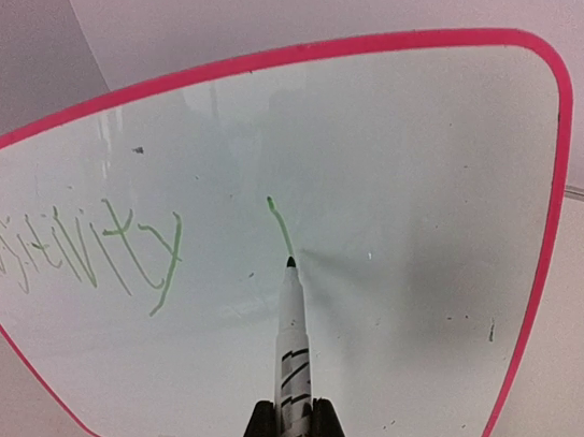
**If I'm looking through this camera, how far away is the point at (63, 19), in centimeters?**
62.2 cm

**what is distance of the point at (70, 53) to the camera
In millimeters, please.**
665 mm

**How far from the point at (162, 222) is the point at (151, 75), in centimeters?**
66.2 cm

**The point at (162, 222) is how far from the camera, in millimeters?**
150 mm

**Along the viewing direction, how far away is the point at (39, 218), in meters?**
0.156 m

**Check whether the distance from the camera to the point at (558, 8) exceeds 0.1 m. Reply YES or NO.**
YES

